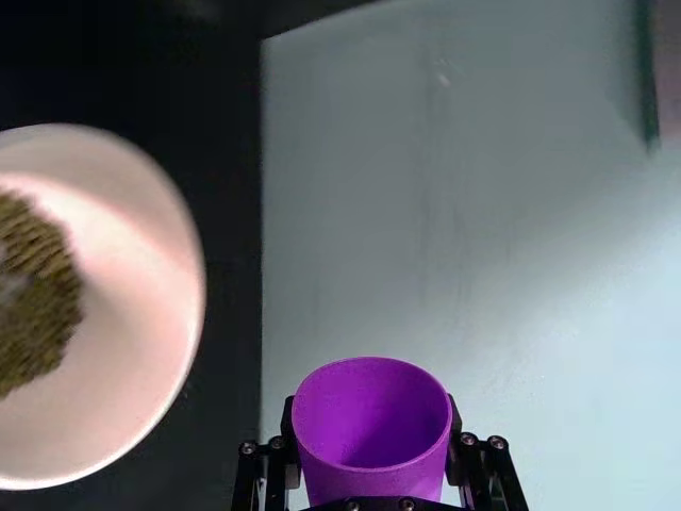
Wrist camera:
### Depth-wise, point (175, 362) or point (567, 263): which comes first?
point (175, 362)

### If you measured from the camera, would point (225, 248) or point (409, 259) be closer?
point (225, 248)

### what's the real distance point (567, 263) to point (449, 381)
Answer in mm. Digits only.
260

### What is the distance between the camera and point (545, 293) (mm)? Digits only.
643

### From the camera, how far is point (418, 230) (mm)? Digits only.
703

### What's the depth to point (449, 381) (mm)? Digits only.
675

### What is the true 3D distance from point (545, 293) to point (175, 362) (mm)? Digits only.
586

